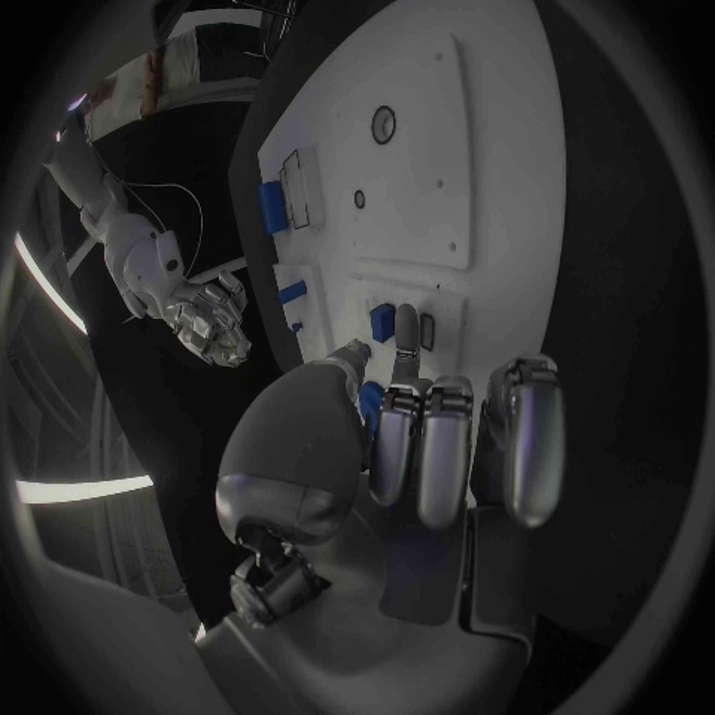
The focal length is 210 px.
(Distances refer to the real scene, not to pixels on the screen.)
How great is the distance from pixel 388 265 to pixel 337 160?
91 millimetres

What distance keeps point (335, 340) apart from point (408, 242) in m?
0.170

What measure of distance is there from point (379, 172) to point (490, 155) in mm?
78

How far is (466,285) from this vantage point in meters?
0.119

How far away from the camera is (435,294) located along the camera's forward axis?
13.2cm

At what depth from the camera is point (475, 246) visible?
0.106 m

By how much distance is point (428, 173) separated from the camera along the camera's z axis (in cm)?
10.1

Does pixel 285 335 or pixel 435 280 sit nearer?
pixel 435 280

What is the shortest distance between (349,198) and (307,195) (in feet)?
0.197

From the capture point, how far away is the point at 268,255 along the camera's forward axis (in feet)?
1.288

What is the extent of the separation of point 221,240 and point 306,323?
1.238 meters

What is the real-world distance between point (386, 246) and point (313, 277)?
0.127m

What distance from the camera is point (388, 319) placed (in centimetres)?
16.4

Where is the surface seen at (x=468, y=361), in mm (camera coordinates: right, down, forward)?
(80, 2, 139)

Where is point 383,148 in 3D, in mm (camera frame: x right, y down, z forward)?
(16, -118, 114)

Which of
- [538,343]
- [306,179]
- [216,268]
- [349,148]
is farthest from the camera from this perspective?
[216,268]

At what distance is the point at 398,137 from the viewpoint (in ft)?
0.338

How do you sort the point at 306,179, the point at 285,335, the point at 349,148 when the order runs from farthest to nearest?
the point at 285,335, the point at 306,179, the point at 349,148

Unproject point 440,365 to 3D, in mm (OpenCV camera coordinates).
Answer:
(62, 5, 151)

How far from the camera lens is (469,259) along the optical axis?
105mm

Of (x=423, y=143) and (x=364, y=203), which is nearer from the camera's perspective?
(x=423, y=143)

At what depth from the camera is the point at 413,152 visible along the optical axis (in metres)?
0.101
